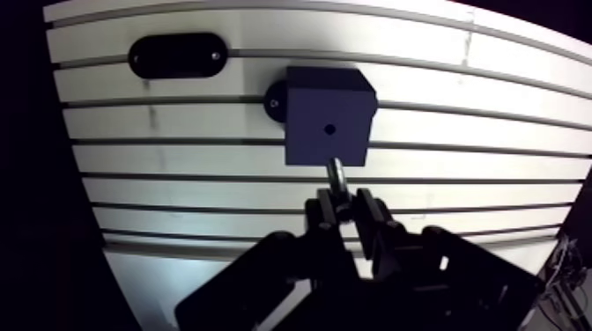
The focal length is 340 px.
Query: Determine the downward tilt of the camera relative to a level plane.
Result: Approx. 58 deg.
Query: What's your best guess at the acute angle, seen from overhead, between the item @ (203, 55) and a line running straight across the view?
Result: Approx. 3 deg.
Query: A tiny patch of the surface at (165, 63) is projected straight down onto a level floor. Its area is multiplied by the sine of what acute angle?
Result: Approx. 84 deg.
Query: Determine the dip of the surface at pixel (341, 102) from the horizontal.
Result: Approx. 1 deg.
